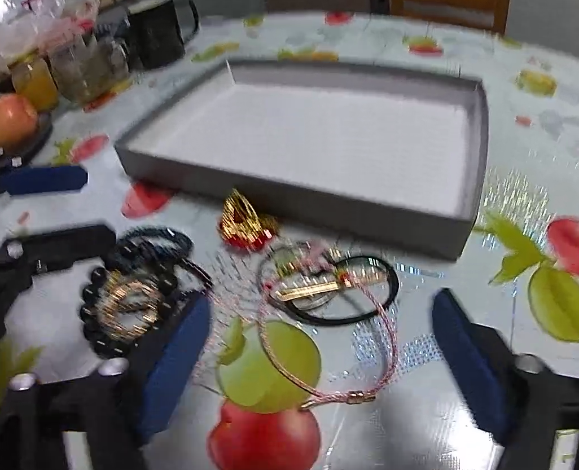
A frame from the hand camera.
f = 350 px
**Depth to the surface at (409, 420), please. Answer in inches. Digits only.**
5.4

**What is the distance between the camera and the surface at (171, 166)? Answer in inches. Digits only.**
9.7

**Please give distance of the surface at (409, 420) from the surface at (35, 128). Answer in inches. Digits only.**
21.0

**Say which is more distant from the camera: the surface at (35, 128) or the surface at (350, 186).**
surface at (35, 128)

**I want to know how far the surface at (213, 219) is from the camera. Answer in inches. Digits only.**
9.8

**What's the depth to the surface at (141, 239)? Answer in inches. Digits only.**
9.6

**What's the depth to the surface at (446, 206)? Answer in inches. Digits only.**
8.6

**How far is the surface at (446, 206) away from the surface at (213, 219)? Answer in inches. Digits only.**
6.5

